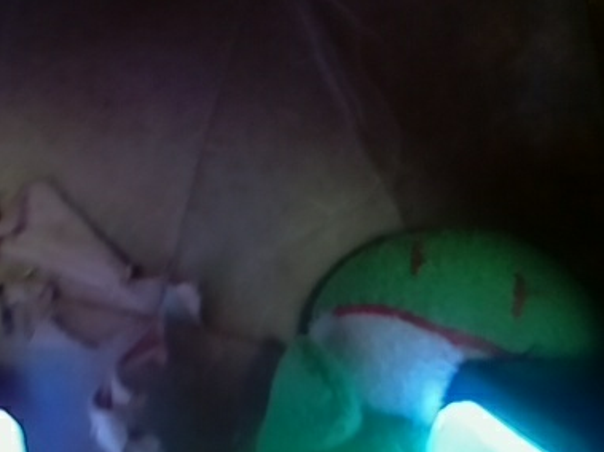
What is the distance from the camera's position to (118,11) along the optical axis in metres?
0.070

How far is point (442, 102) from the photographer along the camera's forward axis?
0.087 metres

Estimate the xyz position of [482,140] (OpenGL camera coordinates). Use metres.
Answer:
(0.029, 0.014, -0.089)

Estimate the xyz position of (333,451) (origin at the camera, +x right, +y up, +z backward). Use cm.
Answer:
(0.5, -3.3, -7.9)

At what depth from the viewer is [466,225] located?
8.9cm

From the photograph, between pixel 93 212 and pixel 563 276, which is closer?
pixel 93 212

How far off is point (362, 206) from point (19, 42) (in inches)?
2.19

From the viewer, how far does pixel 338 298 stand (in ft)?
0.267

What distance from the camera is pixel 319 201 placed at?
0.268 ft

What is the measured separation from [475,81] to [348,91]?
2.1 centimetres

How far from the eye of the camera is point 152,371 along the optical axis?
0.072 m

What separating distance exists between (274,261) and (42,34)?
46 millimetres

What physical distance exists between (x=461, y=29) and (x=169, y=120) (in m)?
0.048

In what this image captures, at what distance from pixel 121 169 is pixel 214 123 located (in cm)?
1.5

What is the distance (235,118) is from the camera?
7.6 cm

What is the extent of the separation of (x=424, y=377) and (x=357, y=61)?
0.049 meters

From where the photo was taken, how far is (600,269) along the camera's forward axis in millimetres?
93

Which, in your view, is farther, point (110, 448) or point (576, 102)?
point (576, 102)

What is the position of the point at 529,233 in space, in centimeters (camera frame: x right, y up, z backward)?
(3.7, -0.1, -9.1)

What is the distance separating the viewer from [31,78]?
0.218 ft
